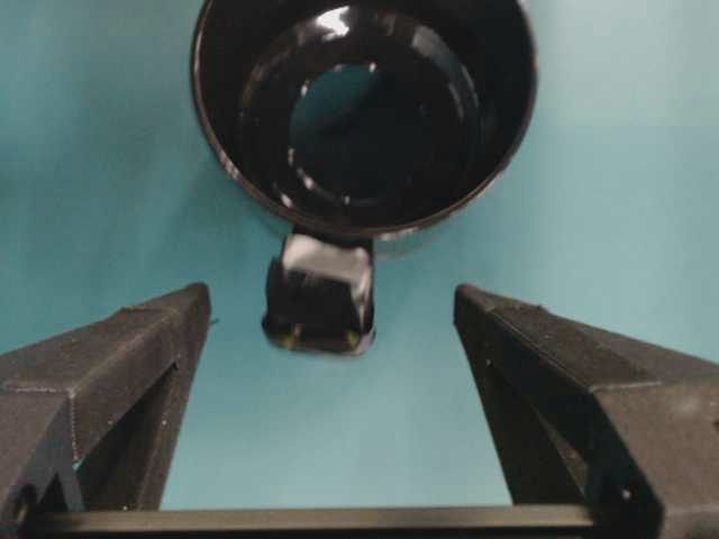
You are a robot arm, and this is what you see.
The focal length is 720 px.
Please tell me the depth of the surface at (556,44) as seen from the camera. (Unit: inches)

8.5 in

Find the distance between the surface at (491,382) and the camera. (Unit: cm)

14.9 cm

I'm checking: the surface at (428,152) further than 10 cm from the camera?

Yes

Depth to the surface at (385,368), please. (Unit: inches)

8.0 in

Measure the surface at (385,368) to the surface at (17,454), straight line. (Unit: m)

0.131 m

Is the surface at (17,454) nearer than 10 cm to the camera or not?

Yes

